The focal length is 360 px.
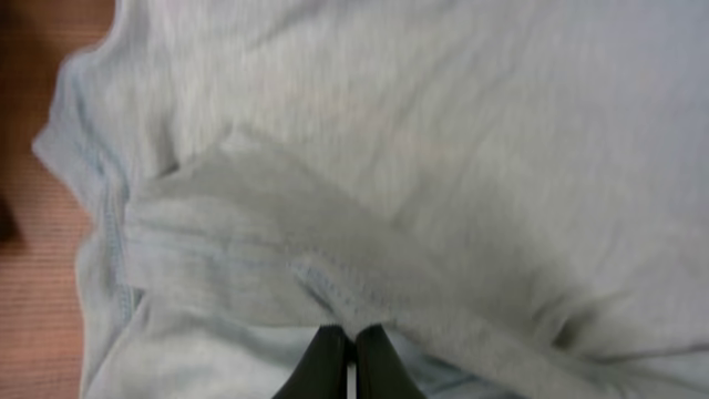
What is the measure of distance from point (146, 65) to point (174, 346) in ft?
0.377

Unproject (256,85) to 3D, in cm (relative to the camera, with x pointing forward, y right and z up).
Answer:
(16.1, -4.4, 5.2)

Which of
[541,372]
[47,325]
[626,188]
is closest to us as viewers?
[47,325]

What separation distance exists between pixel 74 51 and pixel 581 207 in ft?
0.823

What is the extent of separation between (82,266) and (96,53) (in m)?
0.086

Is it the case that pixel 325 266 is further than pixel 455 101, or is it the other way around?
pixel 455 101

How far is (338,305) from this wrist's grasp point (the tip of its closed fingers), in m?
0.061

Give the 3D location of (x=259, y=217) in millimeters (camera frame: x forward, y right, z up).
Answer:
(154, -41, -7)

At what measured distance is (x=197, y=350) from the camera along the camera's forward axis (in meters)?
0.140

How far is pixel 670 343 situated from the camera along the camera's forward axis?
0.196 m

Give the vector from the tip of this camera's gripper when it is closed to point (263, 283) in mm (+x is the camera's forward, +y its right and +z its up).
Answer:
(55, -38, -1)

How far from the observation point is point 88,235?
0.457ft

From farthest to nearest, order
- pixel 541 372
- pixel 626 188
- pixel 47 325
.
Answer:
1. pixel 626 188
2. pixel 541 372
3. pixel 47 325

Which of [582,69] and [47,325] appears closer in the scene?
[47,325]

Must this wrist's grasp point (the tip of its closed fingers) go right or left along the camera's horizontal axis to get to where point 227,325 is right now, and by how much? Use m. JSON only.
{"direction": "left", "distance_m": 0.050}

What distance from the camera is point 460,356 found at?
16.8 cm

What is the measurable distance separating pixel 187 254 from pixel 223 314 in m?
0.028

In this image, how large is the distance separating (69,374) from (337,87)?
0.526ft

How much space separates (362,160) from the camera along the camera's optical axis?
16.8 cm

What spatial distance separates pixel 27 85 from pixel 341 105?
12.8 cm

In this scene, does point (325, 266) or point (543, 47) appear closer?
point (325, 266)

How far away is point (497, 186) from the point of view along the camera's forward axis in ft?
0.598

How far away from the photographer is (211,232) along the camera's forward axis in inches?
5.88

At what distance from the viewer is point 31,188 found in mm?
140

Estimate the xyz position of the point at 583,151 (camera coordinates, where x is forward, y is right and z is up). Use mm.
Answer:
(195, 125, 27)

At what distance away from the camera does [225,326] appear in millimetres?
144

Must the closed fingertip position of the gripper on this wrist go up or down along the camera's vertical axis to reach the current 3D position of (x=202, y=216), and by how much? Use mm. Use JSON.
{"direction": "up", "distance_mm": 27}
